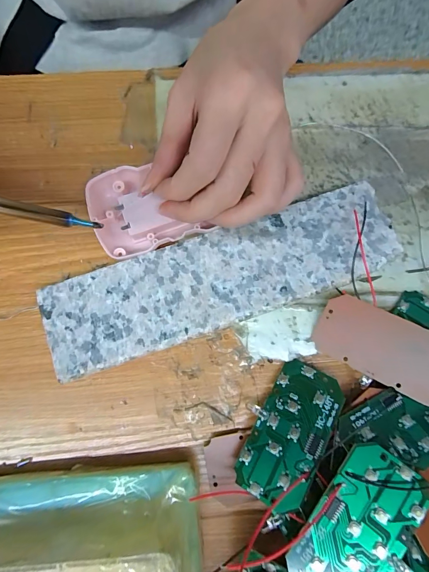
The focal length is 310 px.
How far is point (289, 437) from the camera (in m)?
0.171
